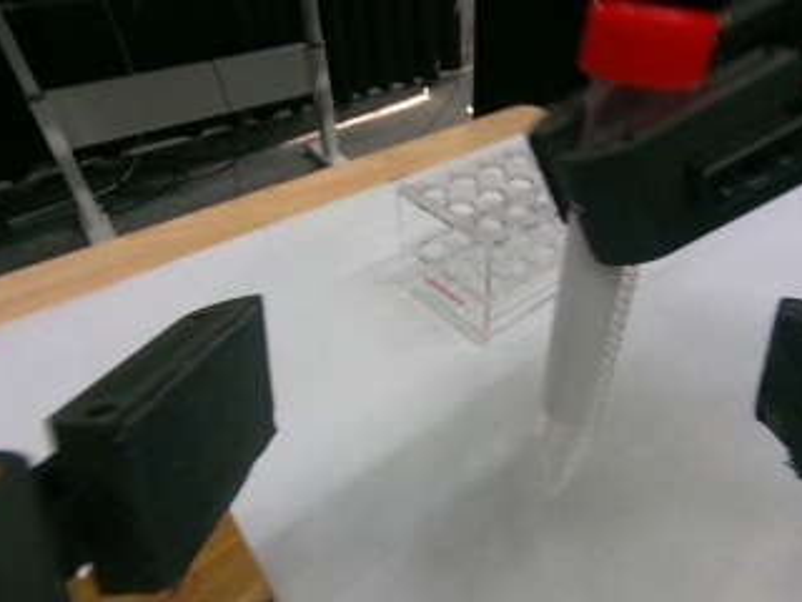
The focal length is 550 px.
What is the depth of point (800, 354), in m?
0.081
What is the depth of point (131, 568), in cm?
6.3
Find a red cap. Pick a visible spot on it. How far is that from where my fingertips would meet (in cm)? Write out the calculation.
Where the fingertips would meet: at (510, 338), depth ≈ 11.4 cm
Red cap: at (645, 41), depth ≈ 8.6 cm
Forward = object depth − fingertip depth = 8.6 − 11.4 = -2.8 cm
Right of the fingertips ≈ 1.9 cm
Down from the fingertips ≈ -4.9 cm
Total distance = √(forward² + right² + down²) = √((-2.8)² + 1.9² + (-4.9)²) = 6.0 cm
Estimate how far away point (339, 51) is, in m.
2.191
